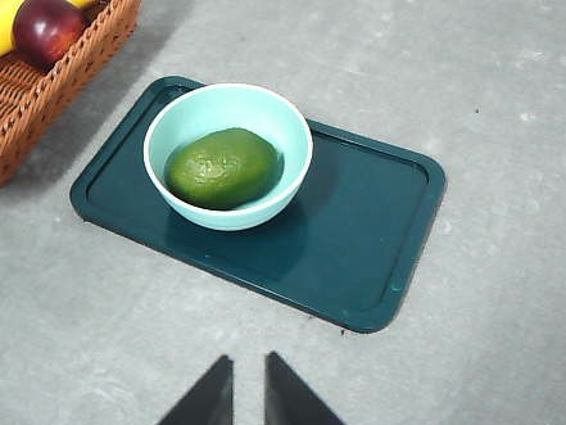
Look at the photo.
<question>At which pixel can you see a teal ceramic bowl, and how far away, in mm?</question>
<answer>[179, 120], 438 millimetres</answer>
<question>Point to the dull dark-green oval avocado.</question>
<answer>[222, 167]</answer>
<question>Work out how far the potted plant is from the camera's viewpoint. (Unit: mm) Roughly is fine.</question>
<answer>Potted plant not visible</answer>
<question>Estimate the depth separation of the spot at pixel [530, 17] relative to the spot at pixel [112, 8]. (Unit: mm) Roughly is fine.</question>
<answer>96</answer>
